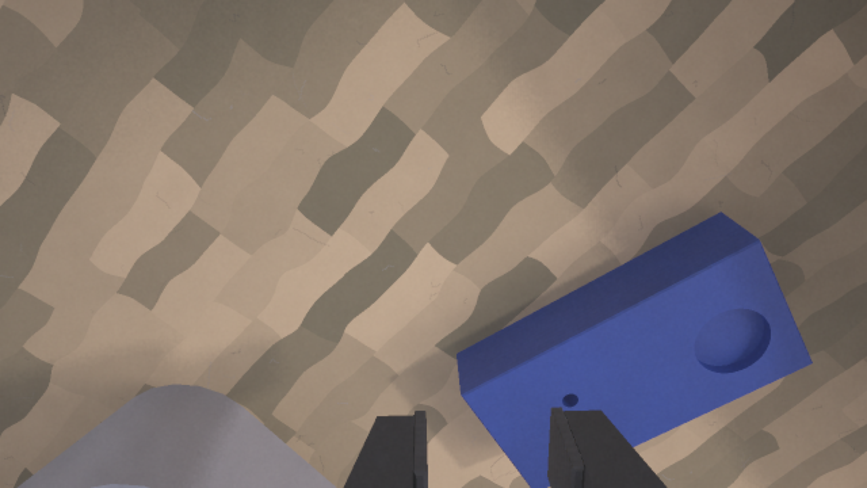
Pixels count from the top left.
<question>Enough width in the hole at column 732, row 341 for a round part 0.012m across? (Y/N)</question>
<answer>Y.</answer>
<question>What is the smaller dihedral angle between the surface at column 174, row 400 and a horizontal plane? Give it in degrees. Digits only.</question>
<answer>90</answer>
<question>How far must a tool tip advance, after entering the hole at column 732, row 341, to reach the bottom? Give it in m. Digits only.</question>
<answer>0.004</answer>
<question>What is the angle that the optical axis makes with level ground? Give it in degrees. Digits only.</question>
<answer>67</answer>
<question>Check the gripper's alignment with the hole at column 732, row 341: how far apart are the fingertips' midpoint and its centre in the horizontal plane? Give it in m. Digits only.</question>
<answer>0.073</answer>
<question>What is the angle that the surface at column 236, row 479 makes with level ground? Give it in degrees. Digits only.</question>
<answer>90</answer>
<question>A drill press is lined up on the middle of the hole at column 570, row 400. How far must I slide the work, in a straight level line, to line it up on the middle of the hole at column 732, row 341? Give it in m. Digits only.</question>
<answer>0.047</answer>
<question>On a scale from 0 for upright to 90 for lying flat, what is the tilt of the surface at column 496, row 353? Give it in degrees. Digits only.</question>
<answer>0</answer>
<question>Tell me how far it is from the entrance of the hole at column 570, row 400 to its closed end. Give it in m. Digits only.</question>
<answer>0.004</answer>
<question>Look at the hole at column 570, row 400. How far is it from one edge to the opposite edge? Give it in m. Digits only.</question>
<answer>0.005</answer>
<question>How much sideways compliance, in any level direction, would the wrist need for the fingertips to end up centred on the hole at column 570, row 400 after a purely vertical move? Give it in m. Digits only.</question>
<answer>0.041</answer>
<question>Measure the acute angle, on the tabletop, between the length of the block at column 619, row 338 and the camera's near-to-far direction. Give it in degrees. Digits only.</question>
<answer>61</answer>
